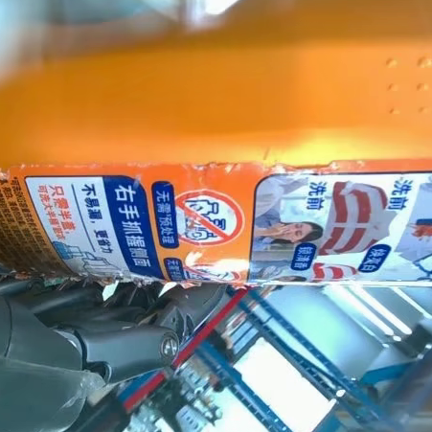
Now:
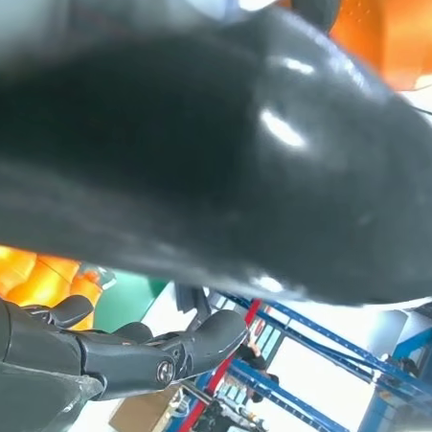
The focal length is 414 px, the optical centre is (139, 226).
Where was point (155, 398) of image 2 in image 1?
hidden
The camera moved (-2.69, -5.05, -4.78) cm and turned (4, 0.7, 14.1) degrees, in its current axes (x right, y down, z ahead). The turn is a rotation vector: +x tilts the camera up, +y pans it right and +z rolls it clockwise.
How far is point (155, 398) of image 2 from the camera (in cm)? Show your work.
Same point in image 1: hidden, so can't triangulate
Depth ≈ 117.8 cm
